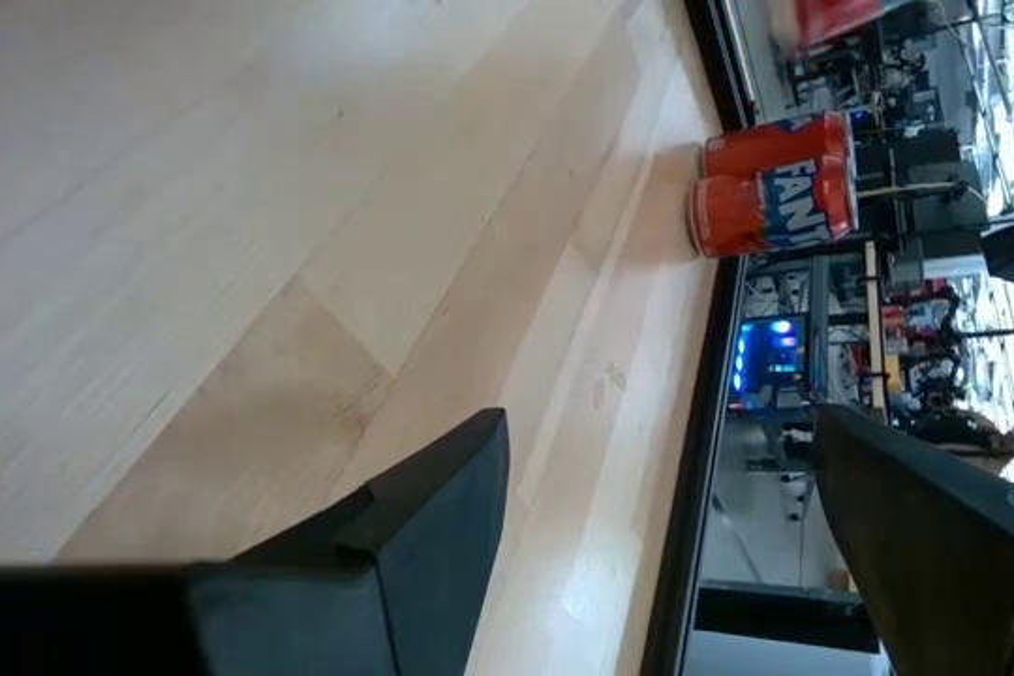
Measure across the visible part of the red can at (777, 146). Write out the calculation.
Actual size ≈ 12.0 cm
Edge pixels: (704, 161), (849, 132)
Size in the image = sqrt((849 - 704)^2 + (161 - 132)^2) = 148 px
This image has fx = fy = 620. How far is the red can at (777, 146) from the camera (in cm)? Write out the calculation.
Depth = focal length * actual size / size in the image = 620 * 12.0 / 148 = 50.3 cm
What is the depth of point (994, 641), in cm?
6.5
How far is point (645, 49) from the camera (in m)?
0.46
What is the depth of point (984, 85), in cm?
415.8
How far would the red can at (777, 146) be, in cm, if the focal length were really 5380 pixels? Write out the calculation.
Depth = focal length * actual size / size in the image = 5380 * 12.0 / 148 = 436.2 cm
